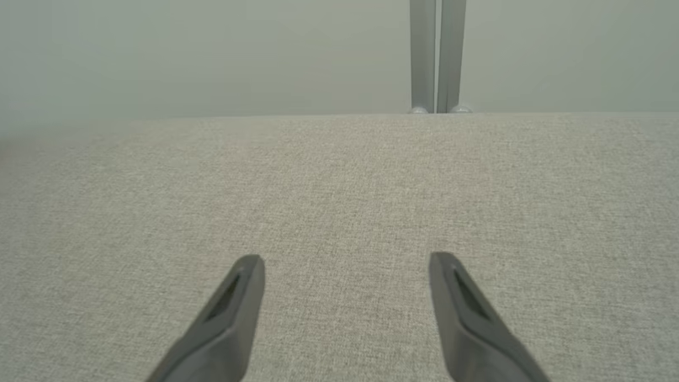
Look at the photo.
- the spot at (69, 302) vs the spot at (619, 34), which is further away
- The spot at (619, 34)
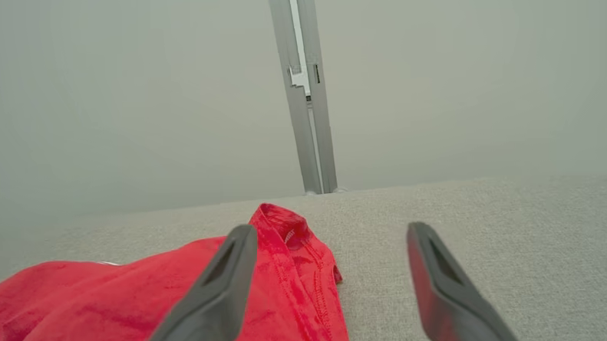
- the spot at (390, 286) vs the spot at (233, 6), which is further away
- The spot at (233, 6)
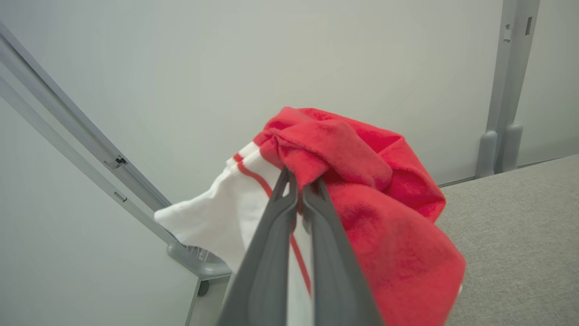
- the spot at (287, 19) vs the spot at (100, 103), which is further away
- The spot at (100, 103)
